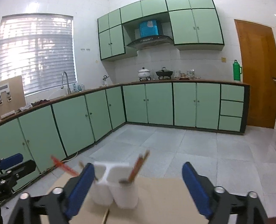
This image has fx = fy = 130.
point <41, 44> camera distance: 142 cm
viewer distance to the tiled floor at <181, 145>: 157 cm
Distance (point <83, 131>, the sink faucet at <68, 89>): 75 cm
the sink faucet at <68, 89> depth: 184 cm
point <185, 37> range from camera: 168 cm
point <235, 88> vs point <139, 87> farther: Point <139, 87>
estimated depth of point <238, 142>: 137 cm
